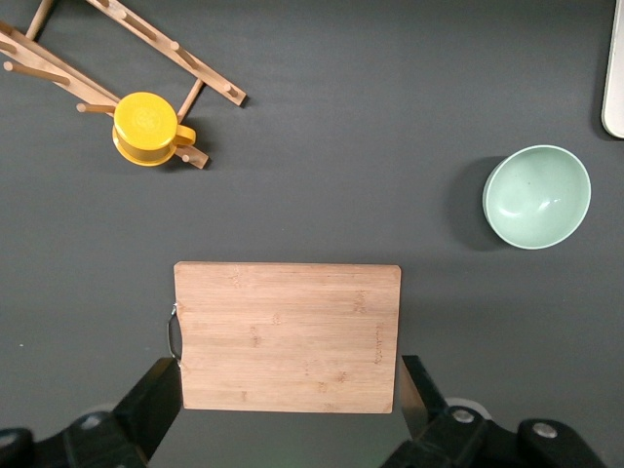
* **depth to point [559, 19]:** 49 cm
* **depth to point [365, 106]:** 52 cm
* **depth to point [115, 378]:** 60 cm
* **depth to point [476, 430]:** 10 cm
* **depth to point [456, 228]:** 55 cm
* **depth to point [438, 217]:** 54 cm
